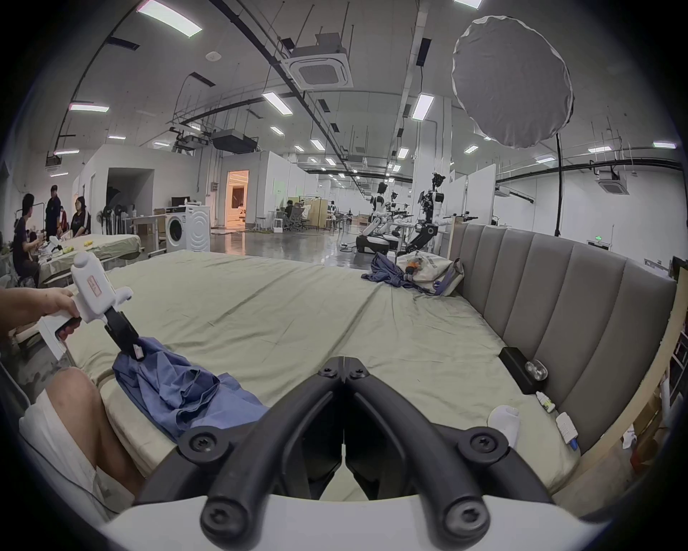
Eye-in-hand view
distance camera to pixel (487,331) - 55.6 cm
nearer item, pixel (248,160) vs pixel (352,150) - Pixel (248,160)
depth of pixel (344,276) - 103.1 cm
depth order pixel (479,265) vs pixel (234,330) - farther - Pixel (479,265)
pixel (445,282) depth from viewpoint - 85.2 cm
